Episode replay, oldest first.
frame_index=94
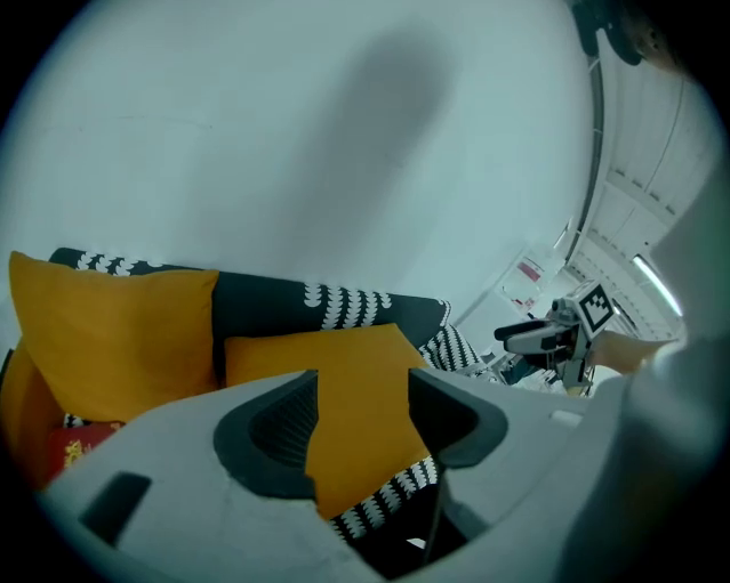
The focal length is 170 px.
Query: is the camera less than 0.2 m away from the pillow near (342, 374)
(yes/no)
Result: no
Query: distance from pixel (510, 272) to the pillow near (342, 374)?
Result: about 1.366 m
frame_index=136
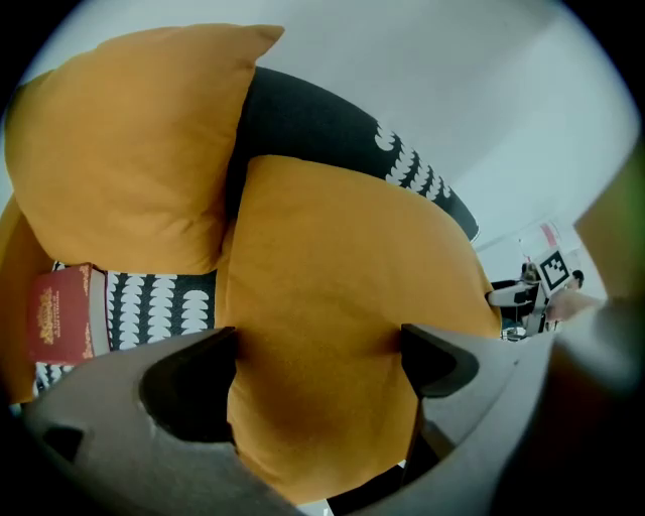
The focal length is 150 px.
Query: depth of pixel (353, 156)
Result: about 0.233 m
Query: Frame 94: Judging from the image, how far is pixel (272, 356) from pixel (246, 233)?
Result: about 0.262 m
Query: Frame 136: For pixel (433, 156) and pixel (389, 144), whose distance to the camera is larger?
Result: pixel (433, 156)
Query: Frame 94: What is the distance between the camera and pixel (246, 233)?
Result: about 0.302 m
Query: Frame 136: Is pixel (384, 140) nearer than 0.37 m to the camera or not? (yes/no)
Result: yes
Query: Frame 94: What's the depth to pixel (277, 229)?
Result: about 0.327 m
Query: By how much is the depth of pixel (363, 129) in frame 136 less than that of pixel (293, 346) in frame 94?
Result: 0.154 m
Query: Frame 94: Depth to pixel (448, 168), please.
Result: about 0.373 m
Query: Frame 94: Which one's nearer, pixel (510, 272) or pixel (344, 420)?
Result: pixel (344, 420)
